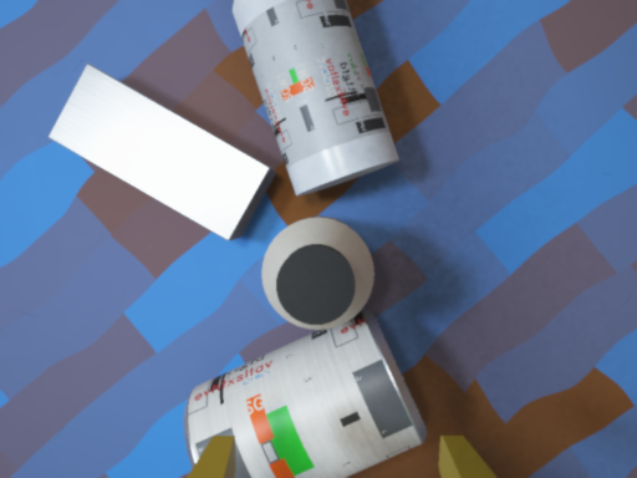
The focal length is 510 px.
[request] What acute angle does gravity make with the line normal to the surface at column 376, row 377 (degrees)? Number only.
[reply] 22
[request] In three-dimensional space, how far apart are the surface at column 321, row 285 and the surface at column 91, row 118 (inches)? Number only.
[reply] 6.5
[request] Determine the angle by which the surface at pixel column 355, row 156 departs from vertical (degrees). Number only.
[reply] 79
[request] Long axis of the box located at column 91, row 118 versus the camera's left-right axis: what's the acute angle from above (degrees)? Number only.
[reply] 30
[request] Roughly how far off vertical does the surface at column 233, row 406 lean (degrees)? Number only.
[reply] 44
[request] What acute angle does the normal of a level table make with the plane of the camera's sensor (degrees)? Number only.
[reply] 87
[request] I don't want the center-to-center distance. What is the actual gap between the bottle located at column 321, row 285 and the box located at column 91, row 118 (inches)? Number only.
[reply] 0.9
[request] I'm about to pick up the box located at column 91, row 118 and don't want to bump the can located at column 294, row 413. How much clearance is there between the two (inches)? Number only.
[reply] 2.5
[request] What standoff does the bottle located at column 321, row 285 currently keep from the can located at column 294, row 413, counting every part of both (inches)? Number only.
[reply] 0.3
